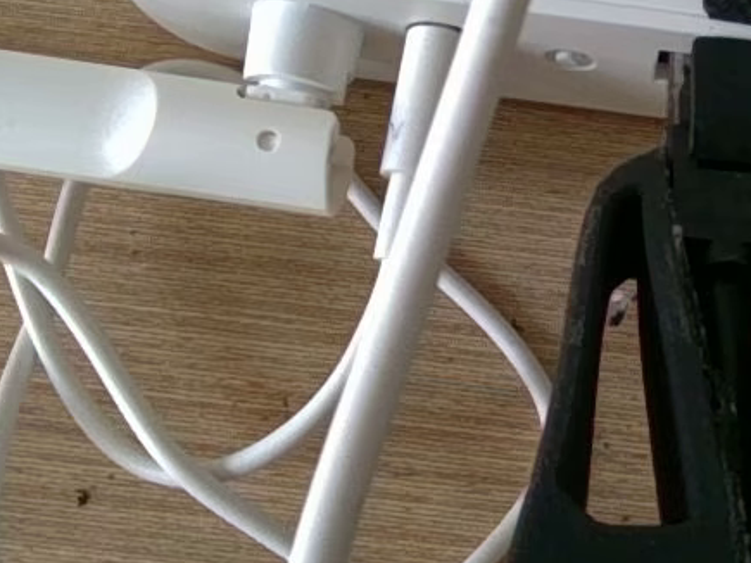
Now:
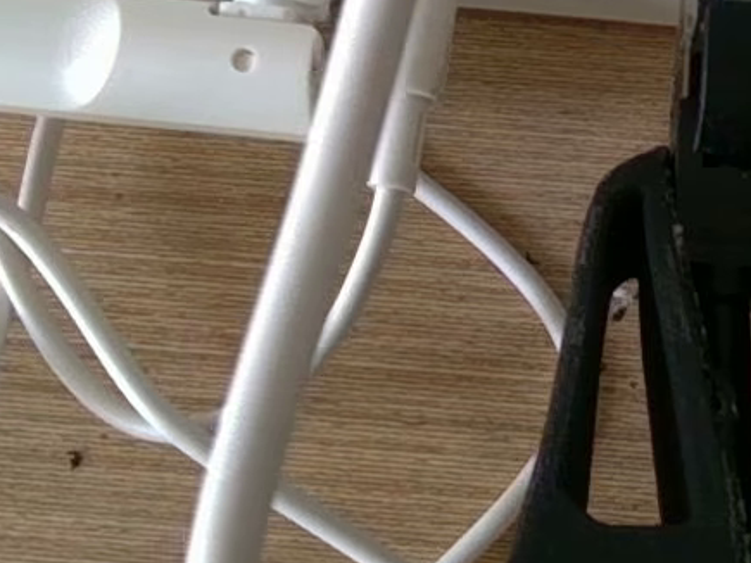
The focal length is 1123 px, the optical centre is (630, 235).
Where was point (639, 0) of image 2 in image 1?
[625, 95]
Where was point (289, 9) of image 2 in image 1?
[310, 94]
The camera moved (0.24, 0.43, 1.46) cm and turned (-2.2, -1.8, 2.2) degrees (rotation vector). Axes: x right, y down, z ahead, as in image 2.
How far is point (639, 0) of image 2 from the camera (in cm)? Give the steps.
Match in image 1: (625, 95)
Lens distortion: small
Without the rotation = (625, 95) rotated by (2.2, 1.8, -2.2) degrees = (654, 51)
Disparity in y = 51 − 0 = 51 px
Pixels from centre = 51 − 235 = -184 px
Depth = (focal length × move down − pixels from centre × move ahead) / disparity = (1123 × 0.43 − (-184) × 1.46) / 51 = (482.89 − (-268.64)) / 51 = 751.53 / 51 = 14.7 cm
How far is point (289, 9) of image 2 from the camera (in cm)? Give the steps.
Match in image 1: (310, 94)
Lens distortion: small
Without the rotation = (310, 94) rotated by (2.2, 1.8, -2.2) degrees = (340, 63)
Disparity in y = 63 − 9 = 54 px
Pixels from centre = 63 − 235 = -172 px
Depth = (focal length × move down − pixels from centre × move ahead) / disparity = (1123 × 0.43 − (-172) × 1.46) / 54 = (482.89 − (-251.12)) / 54 = 734.01 / 54 = 13.6 cm
